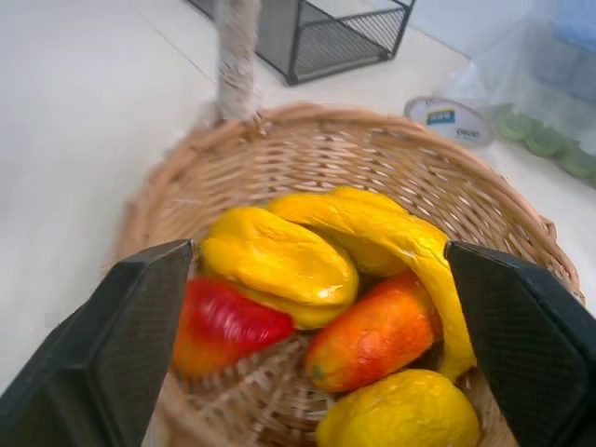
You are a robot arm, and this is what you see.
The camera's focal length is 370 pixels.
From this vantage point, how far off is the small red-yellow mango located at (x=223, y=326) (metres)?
0.17 metres
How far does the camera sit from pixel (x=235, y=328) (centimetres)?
17 centimetres
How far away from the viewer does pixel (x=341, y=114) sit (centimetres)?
22 centimetres
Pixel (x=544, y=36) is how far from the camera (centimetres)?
37 centimetres
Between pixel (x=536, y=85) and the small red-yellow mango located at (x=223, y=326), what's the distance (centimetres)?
42 centimetres
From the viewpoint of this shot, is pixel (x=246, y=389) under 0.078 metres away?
nope
